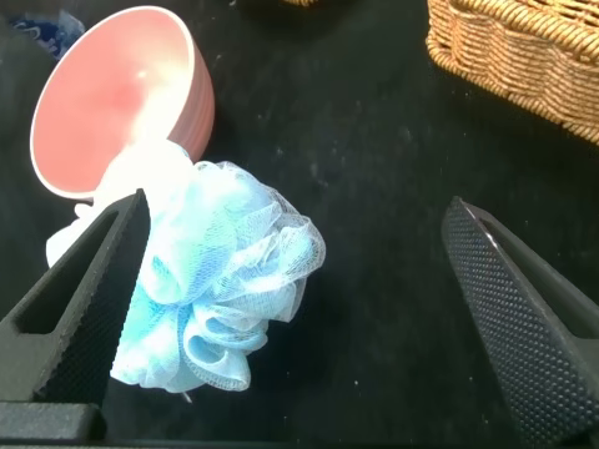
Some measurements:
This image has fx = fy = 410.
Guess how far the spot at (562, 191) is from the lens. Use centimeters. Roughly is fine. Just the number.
22

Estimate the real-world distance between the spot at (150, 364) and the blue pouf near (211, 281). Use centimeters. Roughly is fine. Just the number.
5

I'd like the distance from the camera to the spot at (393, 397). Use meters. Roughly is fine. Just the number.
0.22

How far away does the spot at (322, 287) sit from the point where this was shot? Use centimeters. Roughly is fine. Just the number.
25

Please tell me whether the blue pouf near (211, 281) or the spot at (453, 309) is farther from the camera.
spot at (453, 309)

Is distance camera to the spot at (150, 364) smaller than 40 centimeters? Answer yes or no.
Yes

